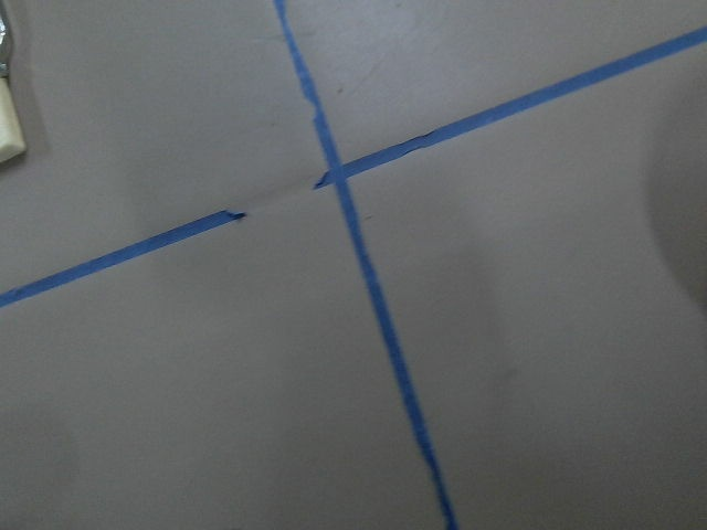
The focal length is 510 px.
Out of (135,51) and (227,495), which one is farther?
(135,51)

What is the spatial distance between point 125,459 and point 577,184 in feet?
1.233

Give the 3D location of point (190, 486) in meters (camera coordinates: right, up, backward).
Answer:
(-0.118, -0.160, -0.366)

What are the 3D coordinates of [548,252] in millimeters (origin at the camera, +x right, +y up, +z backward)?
(131, 7, -346)

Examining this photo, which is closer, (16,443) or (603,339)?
(603,339)

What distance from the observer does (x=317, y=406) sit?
35.9 cm

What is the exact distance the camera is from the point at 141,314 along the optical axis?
37.9 cm

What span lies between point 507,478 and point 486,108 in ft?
0.828

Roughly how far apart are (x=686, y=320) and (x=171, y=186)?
370 mm

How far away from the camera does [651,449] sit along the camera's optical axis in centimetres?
33.0

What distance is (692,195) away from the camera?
1.105ft

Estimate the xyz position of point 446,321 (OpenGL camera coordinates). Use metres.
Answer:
(0.063, -0.040, -0.351)

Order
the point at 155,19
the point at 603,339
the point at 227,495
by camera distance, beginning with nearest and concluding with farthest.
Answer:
the point at 603,339 < the point at 227,495 < the point at 155,19

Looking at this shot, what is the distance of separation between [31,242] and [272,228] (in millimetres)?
192

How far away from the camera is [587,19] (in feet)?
1.158

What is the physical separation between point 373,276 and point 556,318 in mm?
126

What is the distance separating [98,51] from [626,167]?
39.9 cm

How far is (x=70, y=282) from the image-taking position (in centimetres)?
38.8

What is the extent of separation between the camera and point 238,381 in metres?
0.367

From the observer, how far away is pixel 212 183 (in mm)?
379

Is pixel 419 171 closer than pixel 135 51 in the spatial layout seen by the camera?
Yes

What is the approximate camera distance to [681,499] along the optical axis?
12.81 inches

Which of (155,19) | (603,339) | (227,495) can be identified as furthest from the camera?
(155,19)
